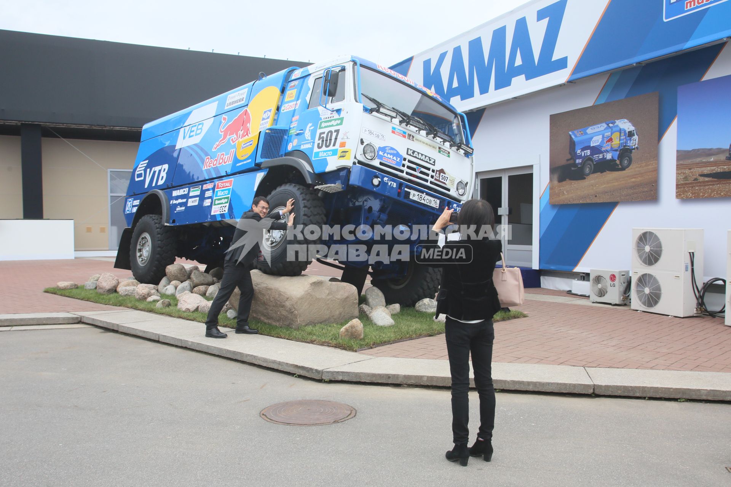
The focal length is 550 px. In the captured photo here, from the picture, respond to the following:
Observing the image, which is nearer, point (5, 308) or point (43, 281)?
point (5, 308)

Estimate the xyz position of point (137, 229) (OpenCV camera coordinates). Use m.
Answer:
(-4.48, -0.27, 10.77)

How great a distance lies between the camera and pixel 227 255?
22.7 ft

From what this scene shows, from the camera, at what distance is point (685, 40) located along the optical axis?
8594 millimetres

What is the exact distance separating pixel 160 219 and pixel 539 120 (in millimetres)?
7971

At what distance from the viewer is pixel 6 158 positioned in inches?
912

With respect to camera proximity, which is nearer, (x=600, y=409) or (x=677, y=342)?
(x=600, y=409)

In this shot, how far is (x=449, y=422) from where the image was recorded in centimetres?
421

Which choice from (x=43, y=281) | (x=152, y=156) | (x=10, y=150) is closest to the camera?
(x=152, y=156)

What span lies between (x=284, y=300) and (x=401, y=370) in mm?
2287

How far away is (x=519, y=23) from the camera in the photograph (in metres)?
11.6

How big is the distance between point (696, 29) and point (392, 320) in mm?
6492

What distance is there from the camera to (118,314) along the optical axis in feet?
28.2

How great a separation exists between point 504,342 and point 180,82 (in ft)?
69.9

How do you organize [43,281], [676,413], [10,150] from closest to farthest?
[676,413] → [43,281] → [10,150]

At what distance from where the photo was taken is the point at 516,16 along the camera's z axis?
38.1 feet

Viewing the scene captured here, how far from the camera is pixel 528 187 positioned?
12.2 metres

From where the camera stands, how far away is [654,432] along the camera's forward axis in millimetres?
3986

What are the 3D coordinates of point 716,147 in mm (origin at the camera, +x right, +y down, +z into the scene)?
(5515, -1505, 8625)

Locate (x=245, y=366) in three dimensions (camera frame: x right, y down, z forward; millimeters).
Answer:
(-1285, 1317, 5887)

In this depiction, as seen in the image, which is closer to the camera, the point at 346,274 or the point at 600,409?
the point at 600,409

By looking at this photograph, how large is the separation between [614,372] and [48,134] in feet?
81.7

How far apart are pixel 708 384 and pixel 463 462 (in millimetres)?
2838
